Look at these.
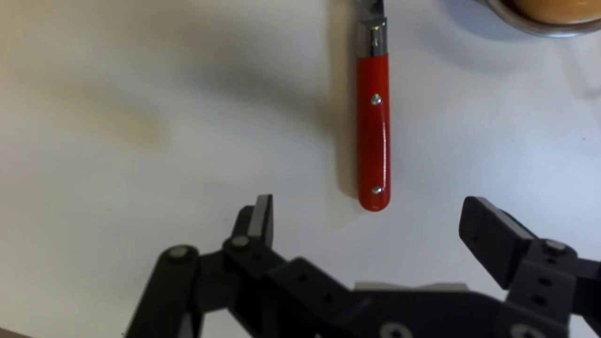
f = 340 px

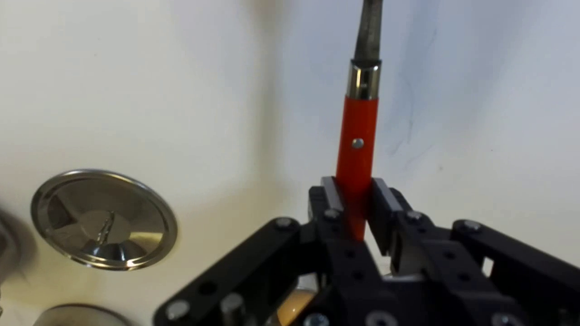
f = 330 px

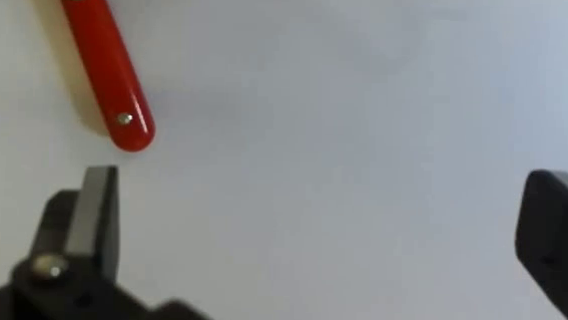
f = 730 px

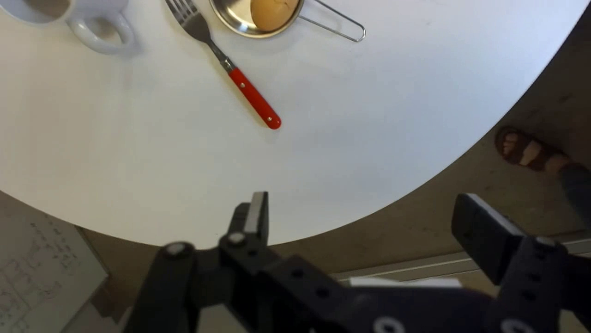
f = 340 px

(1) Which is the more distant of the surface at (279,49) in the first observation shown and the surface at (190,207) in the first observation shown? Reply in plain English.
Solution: The surface at (190,207) in the first observation shown, it's more distant.
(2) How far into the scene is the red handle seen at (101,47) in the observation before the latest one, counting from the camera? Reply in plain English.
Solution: The camera is 25.4 centimetres from the red handle seen at (101,47) in the observation before the latest one.
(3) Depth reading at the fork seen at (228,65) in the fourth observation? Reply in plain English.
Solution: The depth is 39.2 centimetres.
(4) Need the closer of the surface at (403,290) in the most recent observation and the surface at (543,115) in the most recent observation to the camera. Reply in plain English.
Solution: Closer: the surface at (403,290) in the most recent observation
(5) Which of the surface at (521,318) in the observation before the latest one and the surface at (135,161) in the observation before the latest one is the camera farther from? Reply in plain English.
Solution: the surface at (521,318) in the observation before the latest one
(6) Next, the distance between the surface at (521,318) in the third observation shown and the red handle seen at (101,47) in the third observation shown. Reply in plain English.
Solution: Roughly 22.1 centimetres.
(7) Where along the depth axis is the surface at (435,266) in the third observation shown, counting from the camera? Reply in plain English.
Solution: It's roughly 32.9 centimetres from the lens.
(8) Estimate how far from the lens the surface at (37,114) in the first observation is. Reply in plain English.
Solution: About 17.5 centimetres.
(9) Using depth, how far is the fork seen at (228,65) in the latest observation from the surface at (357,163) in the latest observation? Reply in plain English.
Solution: Estimated: 19.8 centimetres.
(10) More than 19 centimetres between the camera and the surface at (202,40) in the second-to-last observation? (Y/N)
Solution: Y.
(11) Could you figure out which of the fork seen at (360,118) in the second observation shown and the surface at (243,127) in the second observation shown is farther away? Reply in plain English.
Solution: The surface at (243,127) in the second observation shown, I'd say.
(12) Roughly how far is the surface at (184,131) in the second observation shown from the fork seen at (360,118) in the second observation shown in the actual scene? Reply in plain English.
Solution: roughly 12.1 centimetres
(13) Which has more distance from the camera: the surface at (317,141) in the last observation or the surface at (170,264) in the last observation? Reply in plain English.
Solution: My answer is the surface at (317,141) in the last observation.
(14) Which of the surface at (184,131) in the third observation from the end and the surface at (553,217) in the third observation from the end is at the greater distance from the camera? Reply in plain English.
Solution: The surface at (553,217) in the third observation from the end is further away.
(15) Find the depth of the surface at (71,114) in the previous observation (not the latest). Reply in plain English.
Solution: I'd say 27.7 centimetres.
